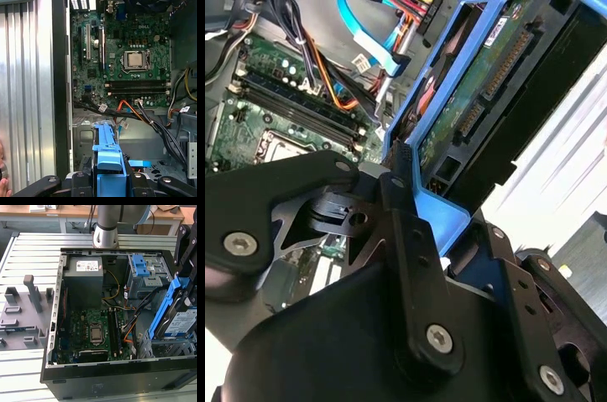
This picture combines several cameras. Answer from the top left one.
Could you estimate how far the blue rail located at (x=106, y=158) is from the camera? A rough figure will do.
12 cm

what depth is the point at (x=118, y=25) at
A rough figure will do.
41 cm

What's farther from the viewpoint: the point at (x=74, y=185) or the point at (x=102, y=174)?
The point at (x=102, y=174)

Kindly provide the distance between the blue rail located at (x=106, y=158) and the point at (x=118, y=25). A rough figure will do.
37 cm

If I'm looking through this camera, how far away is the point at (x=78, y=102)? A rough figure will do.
38 cm

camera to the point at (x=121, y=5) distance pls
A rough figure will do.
38 cm

